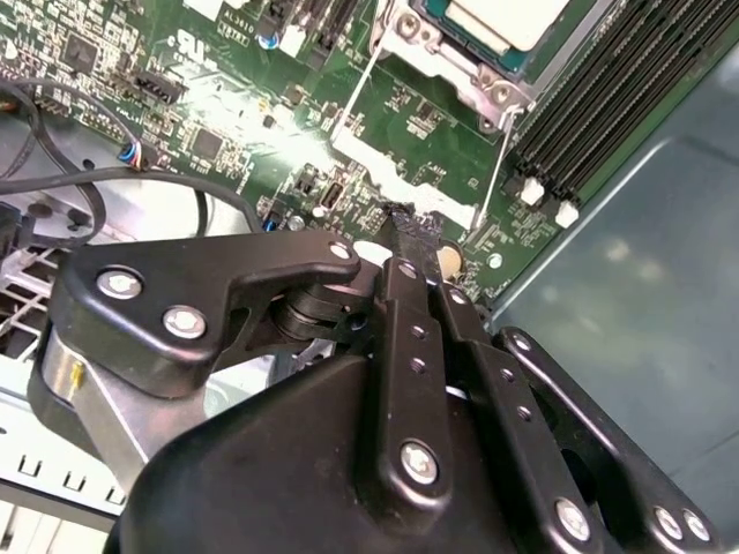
### How far is the cpu cover at 491,79 from where the picture was taken, in inches? Round it.
7 inches

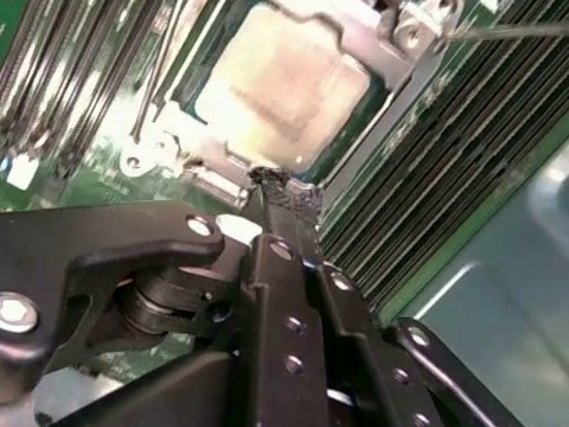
### How far is the dull beige cpu at 284,77 from where the picture was taken, in inches? Round it.
7 inches

